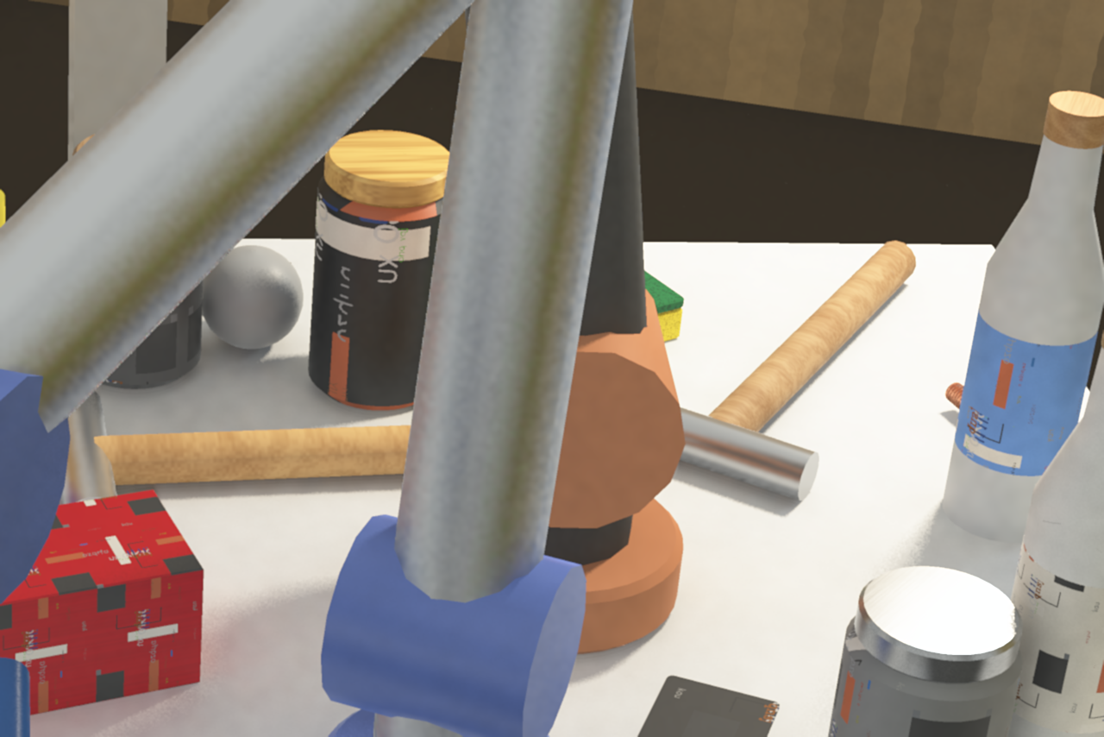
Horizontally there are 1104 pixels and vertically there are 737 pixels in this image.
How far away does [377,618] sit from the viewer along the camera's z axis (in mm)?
1078

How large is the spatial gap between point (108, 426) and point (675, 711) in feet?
1.177

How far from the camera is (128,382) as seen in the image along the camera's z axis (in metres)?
1.448

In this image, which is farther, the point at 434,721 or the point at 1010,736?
the point at 1010,736

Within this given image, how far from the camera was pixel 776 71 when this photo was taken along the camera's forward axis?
3732mm

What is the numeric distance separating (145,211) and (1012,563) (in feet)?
2.034

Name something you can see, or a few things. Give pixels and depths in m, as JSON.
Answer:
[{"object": "jar", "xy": [374, 266], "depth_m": 1.412}]

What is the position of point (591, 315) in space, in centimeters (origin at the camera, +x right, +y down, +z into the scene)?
(1.7, -2.4, 121.7)

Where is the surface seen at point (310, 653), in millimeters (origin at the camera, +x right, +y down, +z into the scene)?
(-111, 131, 1259)

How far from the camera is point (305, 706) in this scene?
122.4 centimetres

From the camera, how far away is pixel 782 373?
4.880ft

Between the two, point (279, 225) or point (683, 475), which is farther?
point (279, 225)

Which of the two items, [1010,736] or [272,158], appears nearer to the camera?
[272,158]

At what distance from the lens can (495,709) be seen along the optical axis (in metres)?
1.072

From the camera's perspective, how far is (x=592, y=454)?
123.3 centimetres

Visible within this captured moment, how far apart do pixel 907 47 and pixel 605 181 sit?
2.564 meters

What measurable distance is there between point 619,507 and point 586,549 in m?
0.039

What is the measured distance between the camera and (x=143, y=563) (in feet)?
3.938
